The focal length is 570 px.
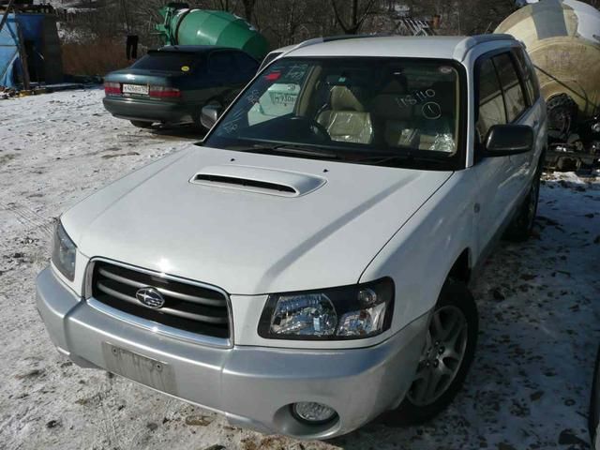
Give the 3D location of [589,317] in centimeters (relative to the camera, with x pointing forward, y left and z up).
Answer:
(381, -194, -62)

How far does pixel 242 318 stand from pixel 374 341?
513mm

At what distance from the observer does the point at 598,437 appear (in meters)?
2.42

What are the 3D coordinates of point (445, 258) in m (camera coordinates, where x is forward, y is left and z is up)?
(2.57, -0.66, -0.15)

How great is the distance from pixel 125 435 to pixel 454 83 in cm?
262

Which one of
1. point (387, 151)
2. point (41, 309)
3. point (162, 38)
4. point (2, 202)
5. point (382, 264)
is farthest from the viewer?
point (162, 38)

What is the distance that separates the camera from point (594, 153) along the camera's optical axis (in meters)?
7.94

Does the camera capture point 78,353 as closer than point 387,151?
Yes

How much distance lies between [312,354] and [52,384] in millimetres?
1795

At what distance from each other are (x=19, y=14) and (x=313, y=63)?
1437cm

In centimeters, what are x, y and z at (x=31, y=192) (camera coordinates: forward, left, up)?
(657, 311, 37)

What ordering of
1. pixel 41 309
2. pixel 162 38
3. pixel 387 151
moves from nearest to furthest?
pixel 41 309 → pixel 387 151 → pixel 162 38

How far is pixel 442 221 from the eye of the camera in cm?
259

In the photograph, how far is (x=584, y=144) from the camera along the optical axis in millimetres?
9117

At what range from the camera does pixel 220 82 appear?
1011 cm

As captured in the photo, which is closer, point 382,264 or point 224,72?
point 382,264

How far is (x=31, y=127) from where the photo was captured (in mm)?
10258

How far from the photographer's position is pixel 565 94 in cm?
912

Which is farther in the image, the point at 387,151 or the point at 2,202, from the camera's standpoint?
the point at 2,202

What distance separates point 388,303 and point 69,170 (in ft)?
20.9

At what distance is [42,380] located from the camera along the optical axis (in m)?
3.19

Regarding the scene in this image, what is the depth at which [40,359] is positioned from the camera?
338cm

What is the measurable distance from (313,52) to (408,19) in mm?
22757
